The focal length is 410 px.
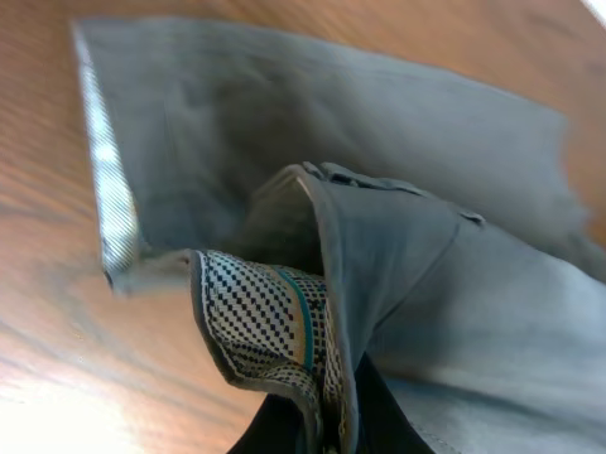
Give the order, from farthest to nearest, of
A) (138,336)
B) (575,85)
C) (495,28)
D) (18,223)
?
(575,85), (495,28), (138,336), (18,223)

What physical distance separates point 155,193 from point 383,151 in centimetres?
19.7

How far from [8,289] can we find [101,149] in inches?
3.93

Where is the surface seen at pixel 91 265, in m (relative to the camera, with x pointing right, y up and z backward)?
(-0.134, -0.024, -0.268)

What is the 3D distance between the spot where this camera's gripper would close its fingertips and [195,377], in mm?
223

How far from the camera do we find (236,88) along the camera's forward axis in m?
0.318

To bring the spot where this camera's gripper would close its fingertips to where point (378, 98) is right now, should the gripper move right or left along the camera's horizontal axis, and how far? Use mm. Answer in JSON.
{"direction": "right", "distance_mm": 64}

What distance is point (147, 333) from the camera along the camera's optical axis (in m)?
0.279

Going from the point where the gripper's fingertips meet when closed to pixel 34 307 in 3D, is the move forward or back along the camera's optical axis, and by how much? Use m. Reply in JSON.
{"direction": "forward", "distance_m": 0.159}

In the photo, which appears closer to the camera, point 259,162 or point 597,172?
point 259,162

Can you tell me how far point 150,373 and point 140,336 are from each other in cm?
2.6

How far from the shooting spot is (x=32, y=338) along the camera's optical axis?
0.828 feet

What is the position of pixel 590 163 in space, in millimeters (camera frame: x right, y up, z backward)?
(376, 84, -510)

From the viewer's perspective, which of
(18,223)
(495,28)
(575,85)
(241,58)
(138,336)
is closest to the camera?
(18,223)

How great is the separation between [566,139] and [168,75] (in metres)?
0.467

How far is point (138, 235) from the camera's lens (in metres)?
0.280

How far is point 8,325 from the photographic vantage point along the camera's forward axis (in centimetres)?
24.8

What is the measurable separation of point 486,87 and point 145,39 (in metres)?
0.342

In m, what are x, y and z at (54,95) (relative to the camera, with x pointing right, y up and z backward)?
(-0.155, 0.083, -0.265)

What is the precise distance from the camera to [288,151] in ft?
1.087

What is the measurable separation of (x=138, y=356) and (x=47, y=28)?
0.711ft

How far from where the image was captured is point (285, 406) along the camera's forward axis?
2.71 inches

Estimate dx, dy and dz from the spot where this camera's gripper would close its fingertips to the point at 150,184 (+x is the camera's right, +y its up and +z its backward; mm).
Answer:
(-108, 63, -191)

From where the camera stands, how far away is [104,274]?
0.888 feet

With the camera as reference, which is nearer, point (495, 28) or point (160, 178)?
point (160, 178)

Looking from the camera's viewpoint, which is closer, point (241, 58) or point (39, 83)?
point (39, 83)

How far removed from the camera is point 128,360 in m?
0.273
